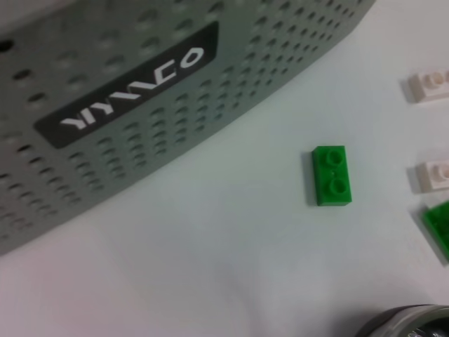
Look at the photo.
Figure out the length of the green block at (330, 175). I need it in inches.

1.3 inches

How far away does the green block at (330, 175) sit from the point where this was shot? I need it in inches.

9.2 inches

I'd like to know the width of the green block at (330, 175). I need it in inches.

0.7 inches

